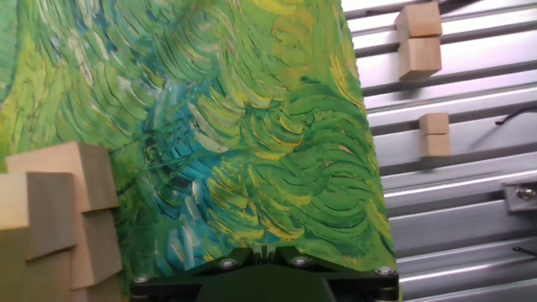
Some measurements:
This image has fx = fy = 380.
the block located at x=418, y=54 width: 3.9 cm
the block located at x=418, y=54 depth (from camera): 34.8 cm
